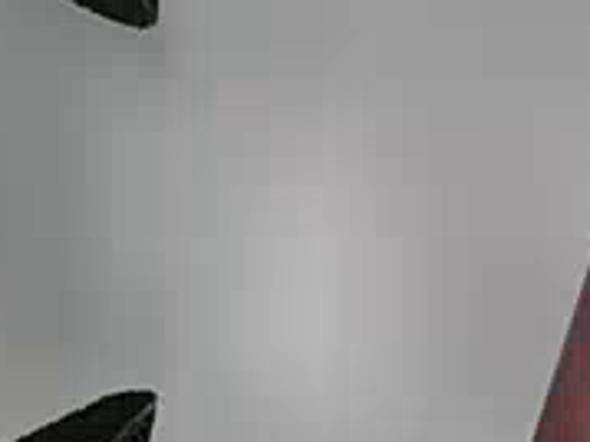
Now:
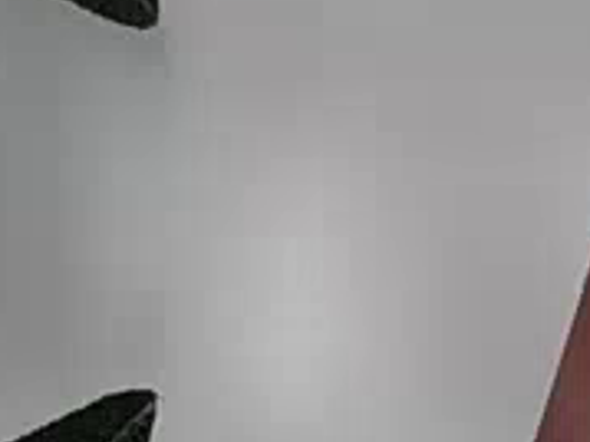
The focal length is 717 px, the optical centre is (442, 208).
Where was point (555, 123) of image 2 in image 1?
[568, 76]
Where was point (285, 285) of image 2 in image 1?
[294, 229]
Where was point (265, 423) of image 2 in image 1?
[274, 371]
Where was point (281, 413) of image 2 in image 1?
[291, 362]
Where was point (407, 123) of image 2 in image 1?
[418, 67]
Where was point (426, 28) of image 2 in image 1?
out of view
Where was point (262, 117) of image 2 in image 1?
[272, 51]
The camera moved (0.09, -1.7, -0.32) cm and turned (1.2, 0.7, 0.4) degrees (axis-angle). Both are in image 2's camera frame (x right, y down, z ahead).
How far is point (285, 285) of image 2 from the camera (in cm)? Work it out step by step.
Same point in image 1: (294, 229)
Lens distortion: small
Without the rotation = (294, 229) rotated by (-1.2, -0.7, -0.4) degrees = (285, 245)
Parallax in y = 245 - 285 = -40 px
Pixels from centre = 245 - 208 = 37 px
Depth = (focal length * move down - pixels from centre * move ahead) / parallax = (717 * (-1.7) - 37 * (-0.32)) / (-40) = (-1218.9 - (-11.84)) / (-40) = -1207.06 / (-40) = 30.2 cm
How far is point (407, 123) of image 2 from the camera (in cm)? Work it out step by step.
Same point in image 1: (418, 67)
Lens distortion: small
Without the rotation = (418, 67) rotated by (-1.2, -0.7, -0.4) degrees = (408, 83)
Parallax in y = 83 - 123 = -40 px
Pixels from centre = 83 - 208 = -125 px
Depth = (focal length * move down - pixels from centre * move ahead) / parallax = (717 * (-1.7) - (-125) * (-0.32)) / (-40) = (-1218.9 - 40) / (-40) = -1258.9 / (-40) = 31.5 cm
